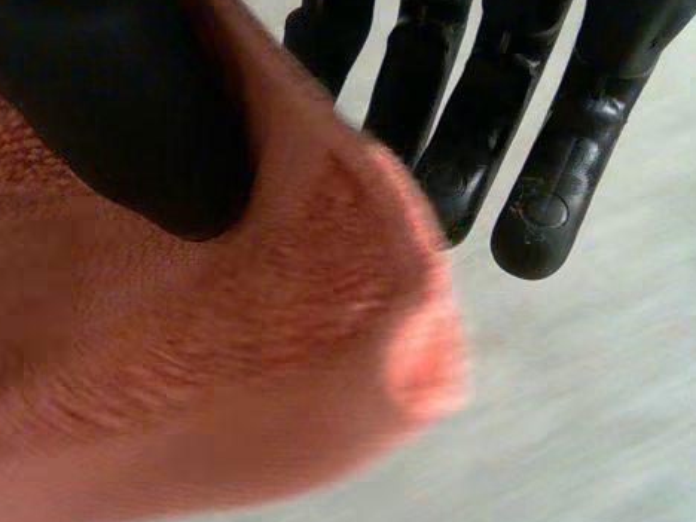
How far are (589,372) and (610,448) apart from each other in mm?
77

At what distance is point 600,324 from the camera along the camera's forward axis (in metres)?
0.57

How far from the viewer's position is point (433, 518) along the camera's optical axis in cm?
53.9

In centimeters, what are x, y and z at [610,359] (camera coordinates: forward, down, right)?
(57.1, 9.6, 25.8)

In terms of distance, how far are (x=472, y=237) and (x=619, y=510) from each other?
0.996ft

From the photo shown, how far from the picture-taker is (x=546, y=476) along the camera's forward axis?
55.6 cm

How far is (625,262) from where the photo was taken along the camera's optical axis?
1.900 feet

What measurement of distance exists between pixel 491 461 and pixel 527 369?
93 millimetres

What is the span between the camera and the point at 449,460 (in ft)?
1.79

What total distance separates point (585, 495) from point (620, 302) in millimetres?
191

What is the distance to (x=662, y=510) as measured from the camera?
56.9 cm

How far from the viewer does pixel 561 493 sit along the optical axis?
0.56 metres

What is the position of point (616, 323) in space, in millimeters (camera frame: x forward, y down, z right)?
(574, 62, 265)

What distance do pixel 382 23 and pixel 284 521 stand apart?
18.54 inches

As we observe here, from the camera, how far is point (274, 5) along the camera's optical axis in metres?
0.55

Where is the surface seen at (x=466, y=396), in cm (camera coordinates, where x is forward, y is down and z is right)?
(54.9, 12.7, 11.1)

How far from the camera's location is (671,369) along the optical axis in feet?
1.90

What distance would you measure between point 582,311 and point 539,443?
0.13 m
